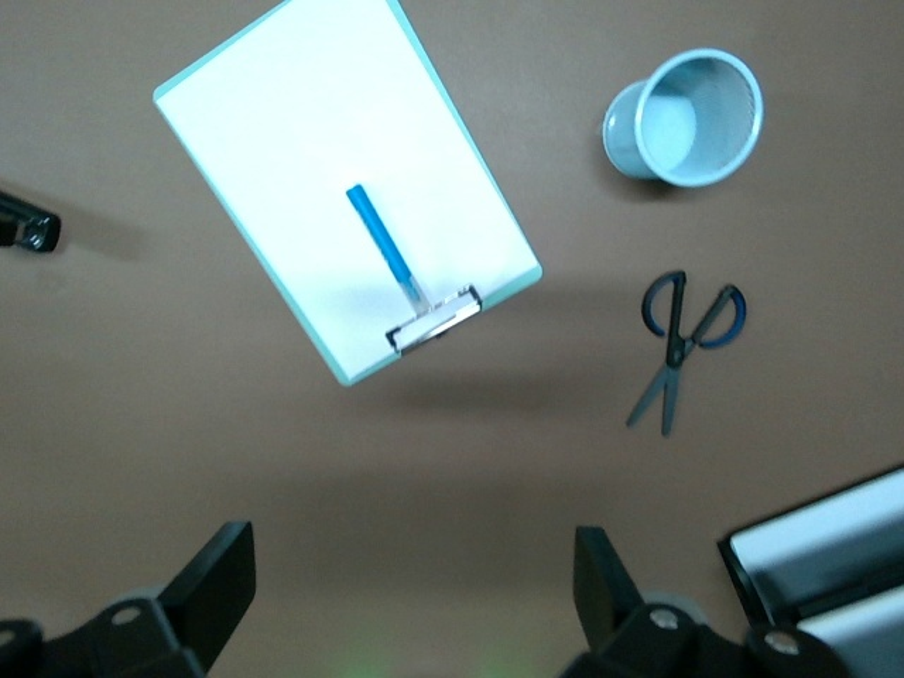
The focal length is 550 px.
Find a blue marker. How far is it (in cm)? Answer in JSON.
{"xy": [356, 194], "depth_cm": 47.8}
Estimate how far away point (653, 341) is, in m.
0.52
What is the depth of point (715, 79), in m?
0.40
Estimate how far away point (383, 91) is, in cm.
46.7
